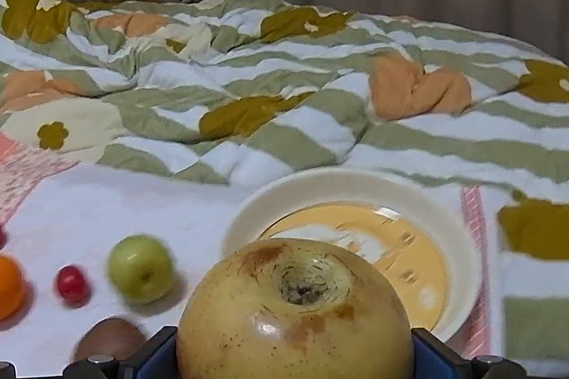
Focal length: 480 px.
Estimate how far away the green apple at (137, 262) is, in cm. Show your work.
Physical span: about 5.5 cm
Endpoints: (124, 237), (158, 301)
Span in the image = sqrt((158 - 124)^2 + (301 - 237)^2) = 72 px
Depth = focal length * physical span / span in the image = 480 * 5.5 / 72 = 36.7 cm
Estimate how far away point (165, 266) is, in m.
0.35
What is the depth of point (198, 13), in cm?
123.6
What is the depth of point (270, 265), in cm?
11.9
